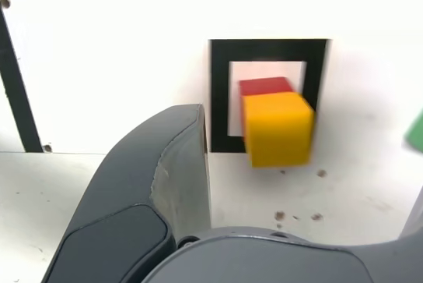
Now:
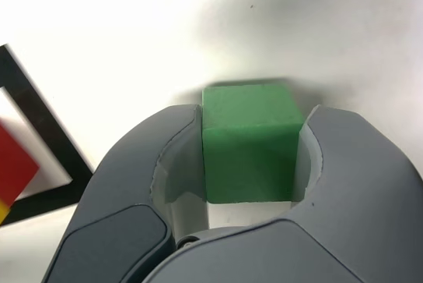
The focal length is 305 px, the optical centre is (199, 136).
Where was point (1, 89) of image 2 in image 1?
[304, 62]
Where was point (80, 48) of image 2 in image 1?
[368, 58]
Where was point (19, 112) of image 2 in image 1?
[301, 80]
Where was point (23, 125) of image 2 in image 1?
[297, 88]
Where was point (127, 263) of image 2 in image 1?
on the gripper
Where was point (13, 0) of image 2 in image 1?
[354, 18]
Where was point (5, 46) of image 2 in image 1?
[327, 40]
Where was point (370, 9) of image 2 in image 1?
out of view
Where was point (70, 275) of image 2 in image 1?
on the gripper
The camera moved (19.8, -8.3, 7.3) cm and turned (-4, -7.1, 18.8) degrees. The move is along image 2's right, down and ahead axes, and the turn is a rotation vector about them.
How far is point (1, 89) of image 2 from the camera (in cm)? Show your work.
In image 1: (304, 62)
Lens distortion: small
Without the rotation = (304, 62) rotated by (4, 7.1, -18.8) degrees = (315, -4)
Parallax in x = 315 - 1 = 314 px
Pixels from centre = 315 - 199 = 116 px
Depth = (focal length · move right - pixels from centre · move ahead) / parallax = (305 · 19.8 - 116 · 7.3) / 314 = (6039 - 846.8) / 314 = 5192.2 / 314 = 16.5 cm
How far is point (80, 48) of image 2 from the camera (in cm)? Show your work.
In image 1: (368, 58)
Lens distortion: small
Without the rotation = (368, 58) rotated by (4, 7.1, -18.8) degrees = (384, -35)
Parallax in x = 384 - 80 = 304 px
Pixels from centre = 384 - 199 = 185 px
Depth = (focal length · move right - pixels from centre · move ahead) / parallax = (305 · 19.8 - 185 · 7.3) / 304 = (6039 - 1350.5) / 304 = 4688.5 / 304 = 15.4 cm
